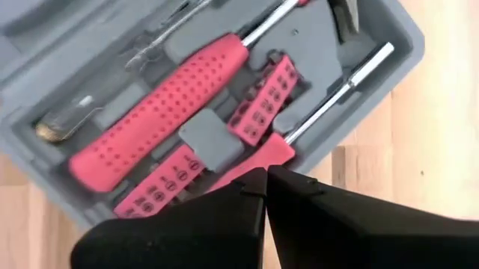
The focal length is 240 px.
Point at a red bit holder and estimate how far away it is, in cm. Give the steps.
Position in the image: (159, 189)
Endpoints: (148, 176), (171, 200)
Apparent size = √((171 − 148)² + (200 − 176)²) = 33 px
True size ≈ 1.7 cm
Depth = focal length × true size / apparent size = 240 × 1.7 / 33 = 12.4 cm
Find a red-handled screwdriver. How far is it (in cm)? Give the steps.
Position in the image: (102, 164)
Endpoints: (176, 70), (204, 103)
Apparent size = √((204 − 176)² + (103 − 70)²) = 43 px
True size ≈ 2.2 cm
Depth = focal length × true size / apparent size = 240 × 2.2 / 43 = 12.3 cm
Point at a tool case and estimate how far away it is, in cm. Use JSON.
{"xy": [70, 39], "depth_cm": 12.4}
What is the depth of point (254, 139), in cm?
13.0
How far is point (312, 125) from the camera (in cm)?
13.8
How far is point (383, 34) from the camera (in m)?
0.151
